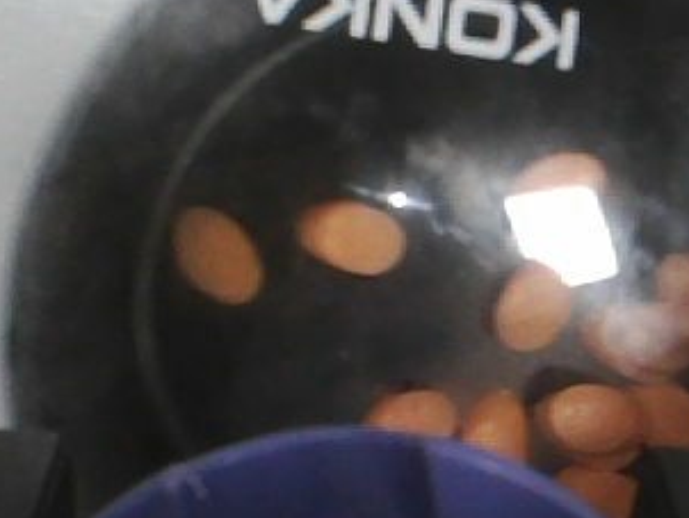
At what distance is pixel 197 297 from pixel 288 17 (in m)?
0.062

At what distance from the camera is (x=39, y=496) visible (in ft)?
0.313

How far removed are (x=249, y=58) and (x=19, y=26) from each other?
7.8cm

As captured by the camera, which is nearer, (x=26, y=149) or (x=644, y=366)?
(x=644, y=366)

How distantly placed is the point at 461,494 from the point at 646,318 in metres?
0.170

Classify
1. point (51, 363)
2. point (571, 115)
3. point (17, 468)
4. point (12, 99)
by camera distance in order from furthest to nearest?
point (12, 99) > point (571, 115) > point (51, 363) > point (17, 468)

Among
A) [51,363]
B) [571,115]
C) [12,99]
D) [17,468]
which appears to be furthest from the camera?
[12,99]

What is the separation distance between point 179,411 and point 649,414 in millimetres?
104

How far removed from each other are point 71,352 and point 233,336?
0.035 metres

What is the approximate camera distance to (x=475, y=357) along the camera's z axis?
0.254 m

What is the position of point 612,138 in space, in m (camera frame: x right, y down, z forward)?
(0.059, -0.027, 0.248)

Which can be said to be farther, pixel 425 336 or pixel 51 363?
pixel 425 336

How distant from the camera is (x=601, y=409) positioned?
9.91 inches

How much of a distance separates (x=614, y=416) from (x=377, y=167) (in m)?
0.077

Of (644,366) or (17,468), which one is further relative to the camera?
(644,366)

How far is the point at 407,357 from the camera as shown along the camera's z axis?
25.6 cm

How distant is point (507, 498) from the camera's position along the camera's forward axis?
91mm

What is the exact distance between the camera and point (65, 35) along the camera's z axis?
0.903 ft

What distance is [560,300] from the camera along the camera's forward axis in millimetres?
252

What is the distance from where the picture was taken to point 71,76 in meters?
0.276

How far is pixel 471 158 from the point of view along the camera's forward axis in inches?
9.92

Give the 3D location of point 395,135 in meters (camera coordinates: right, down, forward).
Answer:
(0.011, -0.027, 0.245)

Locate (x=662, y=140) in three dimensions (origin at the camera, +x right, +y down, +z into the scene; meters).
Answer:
(0.069, -0.026, 0.243)
